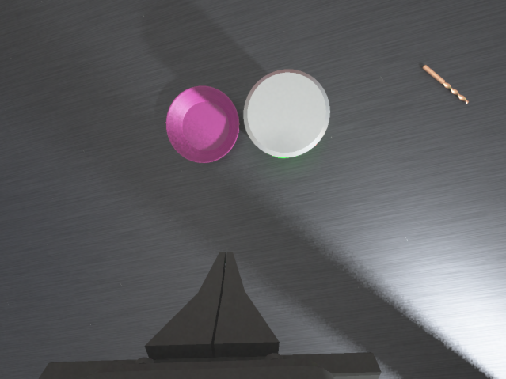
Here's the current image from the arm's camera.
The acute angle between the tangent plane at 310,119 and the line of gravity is 90°.
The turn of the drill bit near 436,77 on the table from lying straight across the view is 39°.
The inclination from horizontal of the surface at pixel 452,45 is 0°.
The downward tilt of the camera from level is 81°.
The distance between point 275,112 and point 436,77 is 22.1 cm.
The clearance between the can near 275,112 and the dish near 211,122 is 1.8 cm.
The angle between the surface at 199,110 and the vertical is 90°.
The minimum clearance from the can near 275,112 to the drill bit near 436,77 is 13.8 cm.
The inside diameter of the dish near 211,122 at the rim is 9.3 cm.
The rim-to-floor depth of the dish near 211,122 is 1.4 cm.
